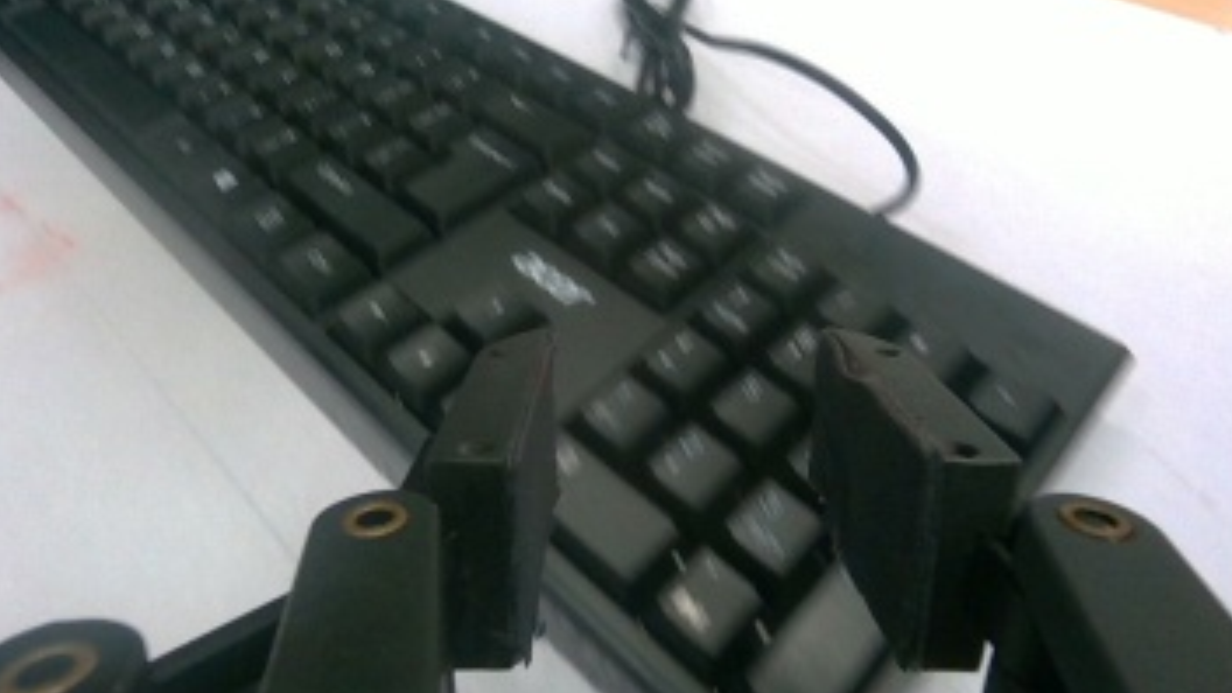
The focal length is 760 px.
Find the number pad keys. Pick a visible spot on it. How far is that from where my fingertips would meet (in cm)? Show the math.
Where the fingertips would meet: pixel (678, 393), depth ≈ 11.2 cm
Number pad keys: pixel (701, 439), depth ≈ 15.2 cm
Ahead = object depth − fingertip depth = 15.2 − 11.2 = 4.0 cm
Right of the fingertips ≈ 0.8 cm
Down from the fingertips ≈ 1.2 cm
Distance = √(ahead² + right² + down²) = √(4.0² + 0.8² + 1.2²) = 4.3 cm
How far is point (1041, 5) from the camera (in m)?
0.334
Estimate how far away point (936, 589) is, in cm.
7.4
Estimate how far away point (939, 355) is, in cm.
16.5
